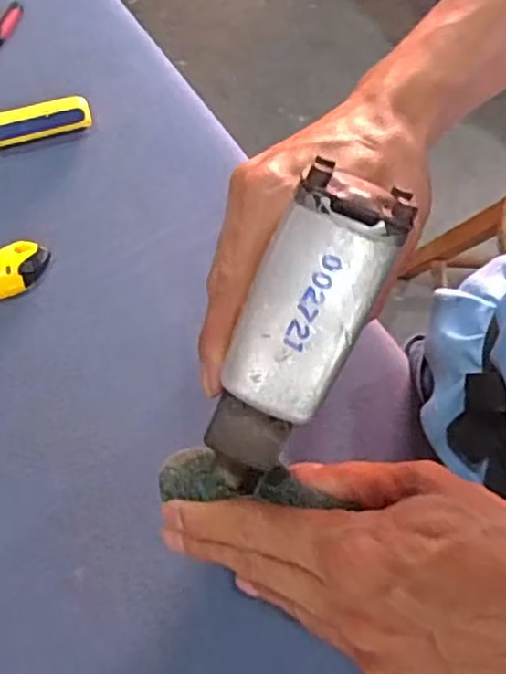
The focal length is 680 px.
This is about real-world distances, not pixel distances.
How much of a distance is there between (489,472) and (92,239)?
1.053ft

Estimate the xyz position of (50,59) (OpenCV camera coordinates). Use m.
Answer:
(-0.178, -0.244, 0.562)

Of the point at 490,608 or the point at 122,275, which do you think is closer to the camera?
the point at 490,608

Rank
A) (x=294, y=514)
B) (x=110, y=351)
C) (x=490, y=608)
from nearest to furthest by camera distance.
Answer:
(x=490, y=608)
(x=294, y=514)
(x=110, y=351)

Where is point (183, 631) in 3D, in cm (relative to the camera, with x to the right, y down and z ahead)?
(-4.7, 18.5, 46.6)

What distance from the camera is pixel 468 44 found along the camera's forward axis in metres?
0.299

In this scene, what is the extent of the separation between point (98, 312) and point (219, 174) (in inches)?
6.11

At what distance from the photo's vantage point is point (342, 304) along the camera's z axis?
0.244m

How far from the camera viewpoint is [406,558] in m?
0.265

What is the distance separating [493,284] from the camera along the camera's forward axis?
0.476 m

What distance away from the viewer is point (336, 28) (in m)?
1.505

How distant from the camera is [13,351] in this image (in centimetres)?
49.7

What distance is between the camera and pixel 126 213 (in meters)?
0.534

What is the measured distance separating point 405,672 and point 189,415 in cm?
25.0

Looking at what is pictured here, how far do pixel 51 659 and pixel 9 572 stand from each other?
59 mm

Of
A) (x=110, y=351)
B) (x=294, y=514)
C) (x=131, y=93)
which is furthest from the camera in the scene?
(x=131, y=93)

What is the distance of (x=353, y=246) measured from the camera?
23.4cm

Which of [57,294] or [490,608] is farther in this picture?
[57,294]

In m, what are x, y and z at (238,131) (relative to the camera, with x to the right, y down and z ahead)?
(-0.029, -0.438, 1.419)

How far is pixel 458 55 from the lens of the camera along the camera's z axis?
0.980ft

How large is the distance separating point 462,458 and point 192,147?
12.41 inches

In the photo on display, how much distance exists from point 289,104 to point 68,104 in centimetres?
99.4

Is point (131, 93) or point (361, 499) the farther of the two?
point (131, 93)
